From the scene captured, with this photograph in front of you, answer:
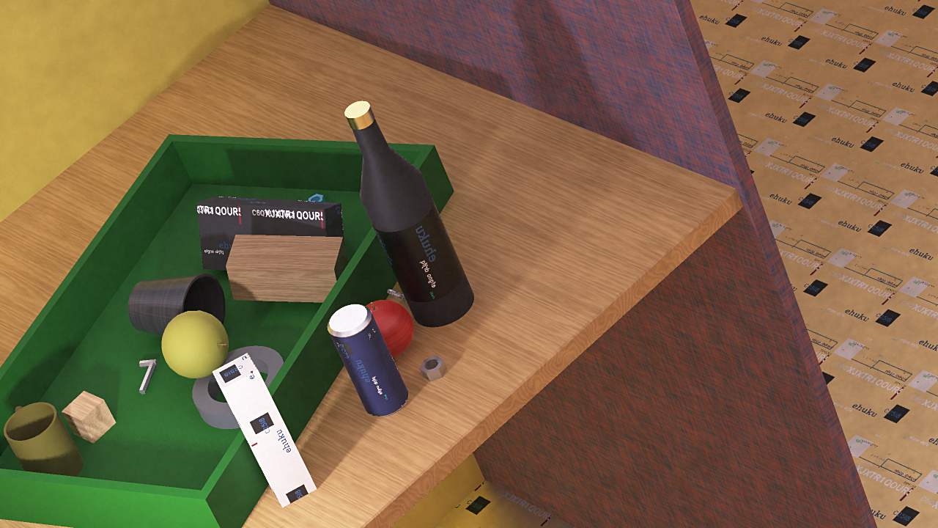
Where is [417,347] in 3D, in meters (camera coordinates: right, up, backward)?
(-0.060, -0.097, -3.906)

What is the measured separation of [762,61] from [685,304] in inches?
60.93

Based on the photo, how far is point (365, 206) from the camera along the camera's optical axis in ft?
12.57

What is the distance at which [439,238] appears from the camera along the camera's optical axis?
386.1cm

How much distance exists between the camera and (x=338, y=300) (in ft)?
12.82

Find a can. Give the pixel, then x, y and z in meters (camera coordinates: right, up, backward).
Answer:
(368, 360), at (-0.113, -0.108, -3.772)

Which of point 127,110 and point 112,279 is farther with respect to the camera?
point 127,110

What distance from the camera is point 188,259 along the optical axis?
4181 millimetres

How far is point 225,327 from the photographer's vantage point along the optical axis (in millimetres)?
4051

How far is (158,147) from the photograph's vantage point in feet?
14.43

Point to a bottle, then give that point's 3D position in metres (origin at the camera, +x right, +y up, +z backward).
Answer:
[409,226], at (-0.068, 0.042, -3.829)

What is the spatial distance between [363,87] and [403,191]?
0.56 m

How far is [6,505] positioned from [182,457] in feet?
0.69

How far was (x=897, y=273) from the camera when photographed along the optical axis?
5.18 metres

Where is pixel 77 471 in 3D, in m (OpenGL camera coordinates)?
(-0.458, -0.243, -3.926)

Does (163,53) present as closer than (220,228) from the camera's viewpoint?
No

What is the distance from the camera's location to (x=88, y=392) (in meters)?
3.98

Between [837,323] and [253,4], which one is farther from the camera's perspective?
[837,323]

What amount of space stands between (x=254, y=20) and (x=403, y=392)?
903mm
